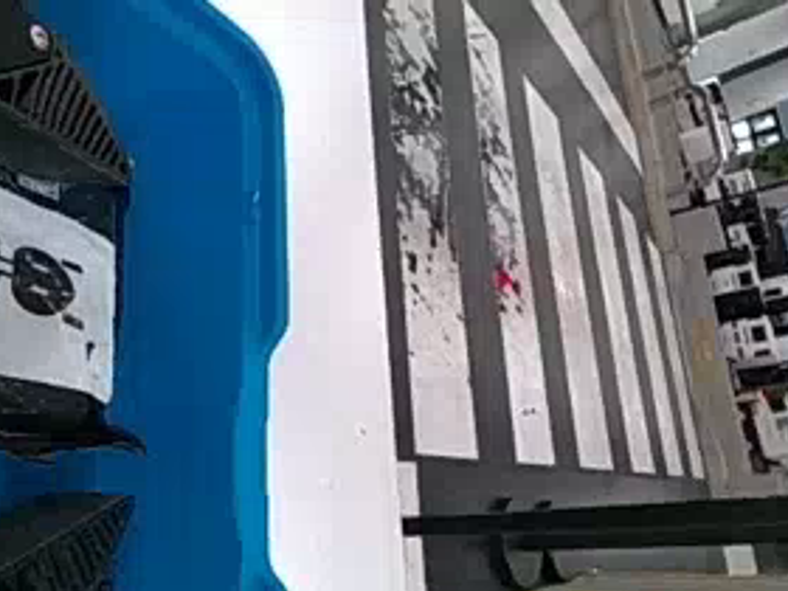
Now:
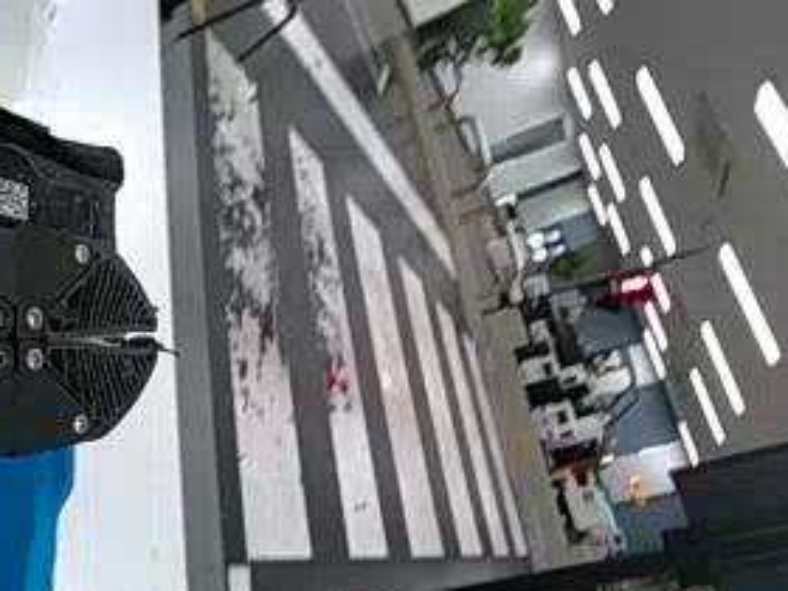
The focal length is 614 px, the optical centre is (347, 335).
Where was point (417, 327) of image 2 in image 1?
[596, 227]
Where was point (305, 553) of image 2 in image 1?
[471, 453]
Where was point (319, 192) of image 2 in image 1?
[494, 73]
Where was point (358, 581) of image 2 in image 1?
[524, 487]
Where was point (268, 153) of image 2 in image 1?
[441, 28]
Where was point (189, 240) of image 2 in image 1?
hidden
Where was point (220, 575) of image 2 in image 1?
hidden
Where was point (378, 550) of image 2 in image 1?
[545, 458]
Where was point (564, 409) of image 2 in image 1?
[761, 325]
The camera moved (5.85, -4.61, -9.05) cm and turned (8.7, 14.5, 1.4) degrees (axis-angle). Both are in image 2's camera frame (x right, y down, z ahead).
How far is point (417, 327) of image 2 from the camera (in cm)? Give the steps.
In image 1: (596, 227)
Lens distortion: small
Without the rotation = (596, 227) rotated by (-8.7, -14.5, -1.4) degrees = (425, 322)
Disparity in x = 425 − 417 = 8 px, too small to triangulate
Depth by eye ≈ 448.6 cm
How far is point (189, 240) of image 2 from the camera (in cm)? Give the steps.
In image 1: hidden, so can't triangulate
Depth by eye ≈ 203.8 cm
